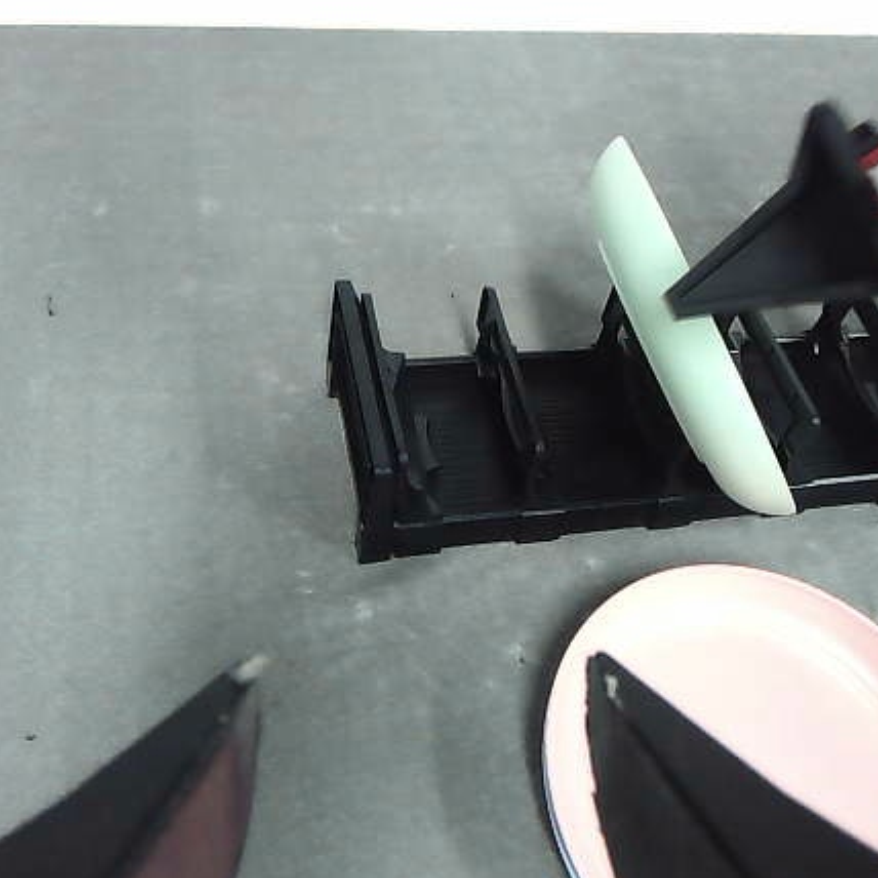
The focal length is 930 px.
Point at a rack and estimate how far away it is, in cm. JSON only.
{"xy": [452, 454], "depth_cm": 49.4}
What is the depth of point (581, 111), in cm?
70.5
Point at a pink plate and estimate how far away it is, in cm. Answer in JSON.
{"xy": [778, 731], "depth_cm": 43.5}
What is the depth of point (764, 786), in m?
0.088
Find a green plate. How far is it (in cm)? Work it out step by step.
Location: (686, 380)
Edge pixels: (597, 161), (761, 514)
Size in pixels = sqrt((761 - 597)^2 + (514 - 161)^2) = 389 px
Real size ≈ 17.2 cm
Depth = focal length * real size / size in pixels = 930 * 17.2 / 389 = 41.1 cm
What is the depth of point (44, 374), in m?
0.499
